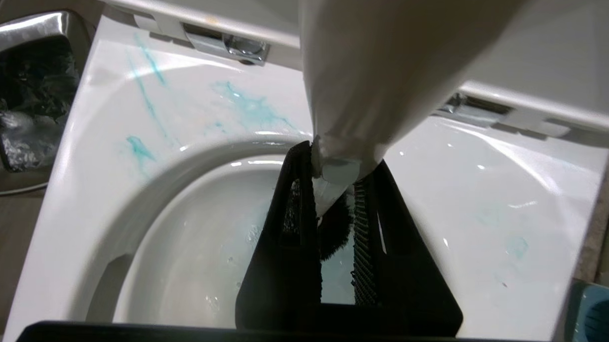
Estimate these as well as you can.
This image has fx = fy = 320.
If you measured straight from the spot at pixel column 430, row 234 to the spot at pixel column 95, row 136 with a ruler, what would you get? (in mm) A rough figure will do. 254 mm
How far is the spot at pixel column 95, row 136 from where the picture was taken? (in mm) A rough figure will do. 238 mm
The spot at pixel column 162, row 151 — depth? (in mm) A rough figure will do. 232 mm
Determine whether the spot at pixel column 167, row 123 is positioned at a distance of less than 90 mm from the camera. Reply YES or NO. NO
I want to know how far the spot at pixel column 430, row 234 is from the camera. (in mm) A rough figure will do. 222 mm
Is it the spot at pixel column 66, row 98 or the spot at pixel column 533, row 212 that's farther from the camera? The spot at pixel column 66, row 98
